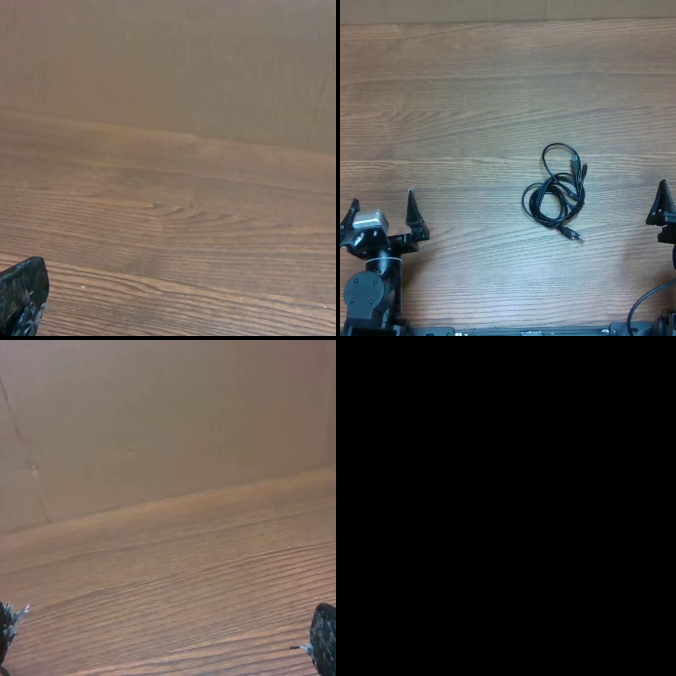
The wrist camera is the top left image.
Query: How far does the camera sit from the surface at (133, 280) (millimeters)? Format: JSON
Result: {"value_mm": 302}
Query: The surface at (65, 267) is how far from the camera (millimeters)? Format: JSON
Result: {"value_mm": 316}
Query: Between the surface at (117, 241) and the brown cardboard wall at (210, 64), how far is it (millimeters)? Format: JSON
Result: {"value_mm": 370}
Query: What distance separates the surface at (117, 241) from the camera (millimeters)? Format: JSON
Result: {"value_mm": 348}
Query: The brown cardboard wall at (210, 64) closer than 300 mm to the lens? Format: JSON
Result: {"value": false}
